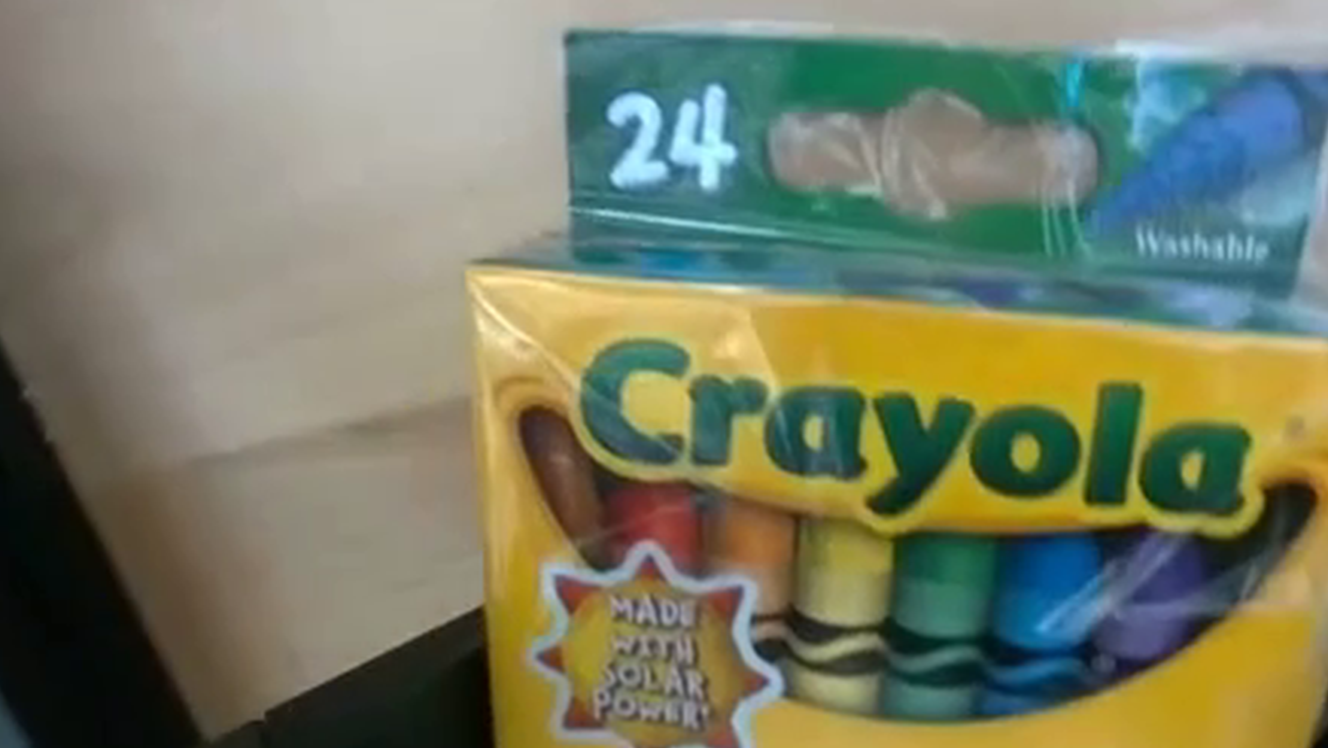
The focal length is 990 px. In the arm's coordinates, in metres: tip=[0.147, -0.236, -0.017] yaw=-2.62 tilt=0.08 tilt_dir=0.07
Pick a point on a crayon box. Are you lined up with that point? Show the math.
Crayon box: at (943, 633)
Spot straight below the gripper: (874, 648)
Offset right in the image ≈ 0.005 m
Offset up in the image ≈ 0.018 m
Image right, in the arm's axes = (cos(yaw), sin(yaw)) = (cos(-2.62), sin(-2.62)) = (-0.867, -0.498)
Image up, in the arm's axes = (-sin(yaw), cos(yaw)) = (0.498, -0.867)
Move = offset right · image right + offset up · image up = 0.005 · (-0.867, -0.498) + 0.018 · (0.498, -0.867) = (0.005, -0.018) m
Target = tip + move = (0.147, -0.236) + (0.005, -0.018) = (0.152, -0.254) m
Length of the move = √(0.005² + (-0.018)²) = 0.019 m
Lined up (within 0.02 m)? 0.019 < 0.02, so yes
